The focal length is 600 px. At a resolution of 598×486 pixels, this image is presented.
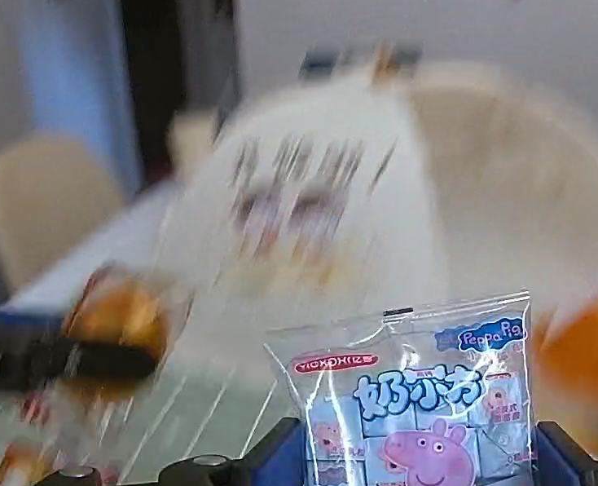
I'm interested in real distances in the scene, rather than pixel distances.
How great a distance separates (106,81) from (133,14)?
53.1cm

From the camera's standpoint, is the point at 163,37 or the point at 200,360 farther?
the point at 163,37

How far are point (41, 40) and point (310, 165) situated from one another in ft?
8.81

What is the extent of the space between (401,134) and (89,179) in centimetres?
102.7

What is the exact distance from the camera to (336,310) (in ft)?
1.85

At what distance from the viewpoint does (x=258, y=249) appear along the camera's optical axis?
2.021ft

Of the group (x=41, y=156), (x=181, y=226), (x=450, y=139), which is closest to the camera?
(x=181, y=226)

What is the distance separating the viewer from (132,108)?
365.6cm

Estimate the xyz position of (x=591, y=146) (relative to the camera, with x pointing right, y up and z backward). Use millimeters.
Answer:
(351, 124, -672)

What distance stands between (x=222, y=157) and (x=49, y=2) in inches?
105.40

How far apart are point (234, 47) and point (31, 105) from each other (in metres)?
1.89

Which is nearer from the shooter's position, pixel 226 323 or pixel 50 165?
pixel 226 323

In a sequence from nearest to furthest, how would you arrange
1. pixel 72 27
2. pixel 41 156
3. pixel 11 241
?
1. pixel 11 241
2. pixel 41 156
3. pixel 72 27

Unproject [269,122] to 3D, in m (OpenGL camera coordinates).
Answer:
(-0.035, 0.132, -0.662)

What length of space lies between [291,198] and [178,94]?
387.5cm

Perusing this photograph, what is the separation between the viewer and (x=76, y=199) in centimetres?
136.7

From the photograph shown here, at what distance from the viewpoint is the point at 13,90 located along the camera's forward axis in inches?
102.31

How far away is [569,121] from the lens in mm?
679

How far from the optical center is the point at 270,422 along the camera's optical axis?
51.5 centimetres

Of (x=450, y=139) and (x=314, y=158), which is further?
(x=450, y=139)

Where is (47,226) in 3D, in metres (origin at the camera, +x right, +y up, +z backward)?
(-0.568, 0.044, -1.281)

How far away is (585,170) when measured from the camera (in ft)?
2.24

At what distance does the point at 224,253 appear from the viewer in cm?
63.4
